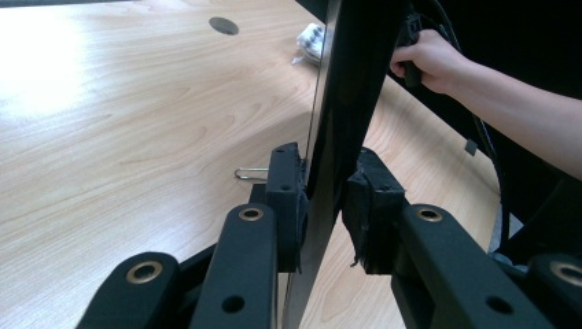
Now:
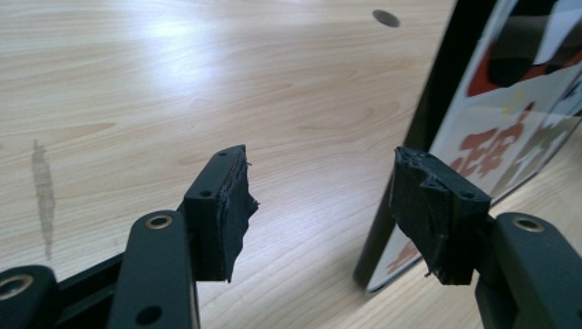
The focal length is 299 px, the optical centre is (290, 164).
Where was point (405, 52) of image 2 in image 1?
[243, 61]
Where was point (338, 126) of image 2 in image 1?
[167, 153]
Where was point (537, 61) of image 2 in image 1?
moved
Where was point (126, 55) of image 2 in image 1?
out of view
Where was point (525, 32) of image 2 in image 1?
moved
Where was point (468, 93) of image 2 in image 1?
moved
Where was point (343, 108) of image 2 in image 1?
[174, 132]
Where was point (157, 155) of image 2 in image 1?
out of view
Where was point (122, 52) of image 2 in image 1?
out of view
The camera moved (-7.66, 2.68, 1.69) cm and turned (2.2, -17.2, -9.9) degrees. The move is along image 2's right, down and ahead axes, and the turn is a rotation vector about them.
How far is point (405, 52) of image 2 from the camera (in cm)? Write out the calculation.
Same point in image 1: (243, 61)
Lens distortion: small
Without the rotation = (243, 61) rotated by (-2.2, 17.2, 9.9) degrees = (350, 74)
Shift in x = 350 - 405 = -55 px
Pixels from centre = 350 - 290 = 60 px
Depth = (focal length · move right - pixels from centre · move ahead) / shift = (299 · (-7.66) - 60 · 1.69) / (-55) = (-2290.34 - 101.4) / (-55) = -2391.74 / (-55) = 43.5 cm
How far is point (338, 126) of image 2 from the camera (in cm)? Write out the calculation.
Same point in image 1: (167, 153)
Lens distortion: small
Without the rotation = (167, 153) rotated by (-2.2, 17.2, 9.9) degrees = (265, 153)
Shift in x = 265 - 338 = -73 px
Pixels from centre = 265 - 290 = -25 px
Depth = (focal length · move right - pixels from centre · move ahead) / shift = (299 · (-7.66) - (-25) · 1.69) / (-73) = (-2290.34 - (-42.25)) / (-73) = -2248.09 / (-73) = 30.8 cm
